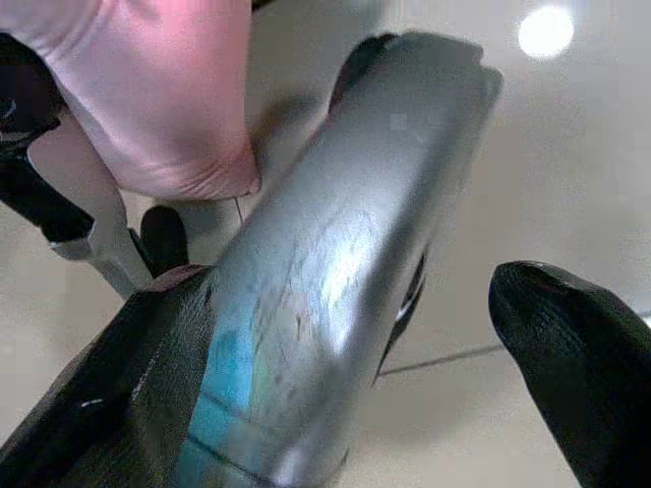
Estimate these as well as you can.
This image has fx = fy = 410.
**Question:** camera distance: the point at [97, 177] less than the point at [344, 261]?
A) Yes B) No
**Answer:** B

**Question:** How far is the point at [344, 261] away from the point at [114, 326]?
A) 7.6 centimetres B) 12.2 centimetres
**Answer:** A

**Question:** Looking at this photo, what's the depth of the point at [114, 326]?
A) 1.6 centimetres B) 3.4 centimetres C) 7.2 centimetres D) 0.7 centimetres
**Answer:** C

